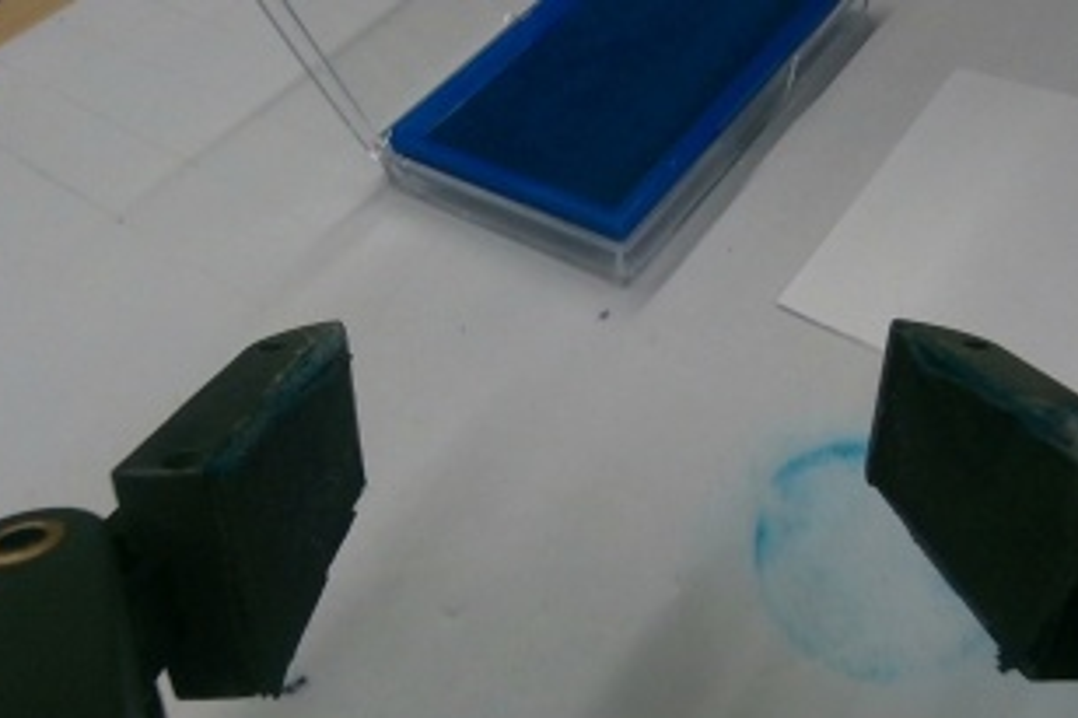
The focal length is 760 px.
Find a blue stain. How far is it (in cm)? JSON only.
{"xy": [869, 614], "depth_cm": 14.0}
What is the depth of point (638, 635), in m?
0.144
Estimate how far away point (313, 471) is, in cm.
8.6
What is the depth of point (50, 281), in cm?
22.8
